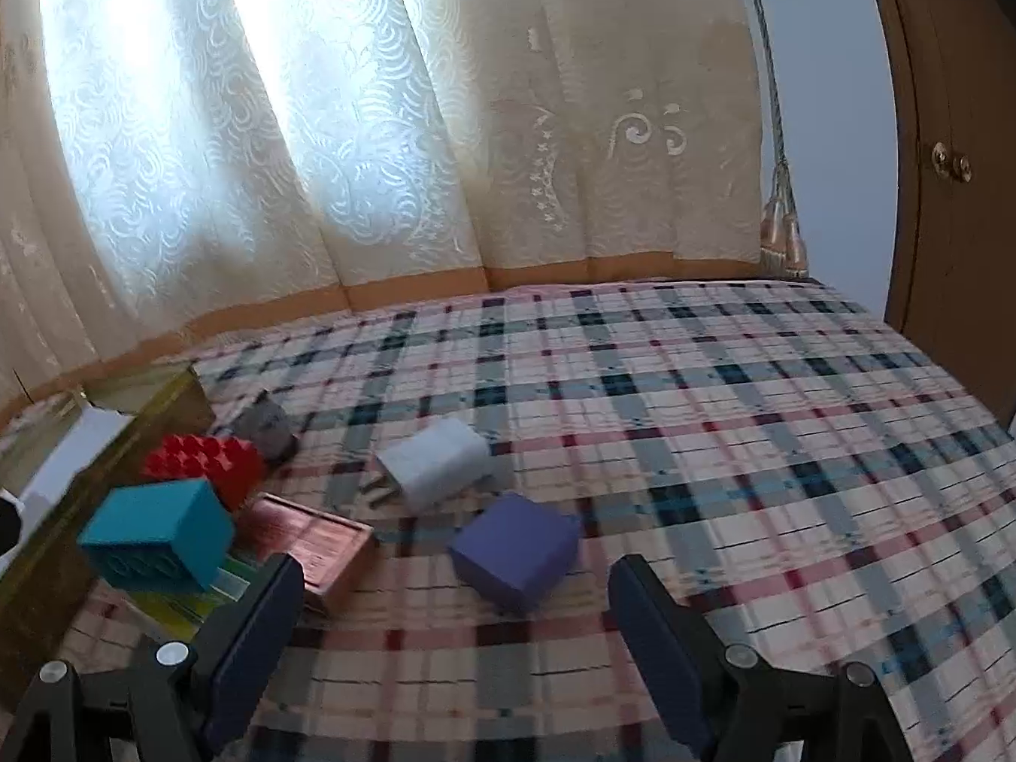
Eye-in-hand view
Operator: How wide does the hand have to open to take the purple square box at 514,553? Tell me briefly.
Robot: The purple square box at 514,553 measures 1.7 inches across.
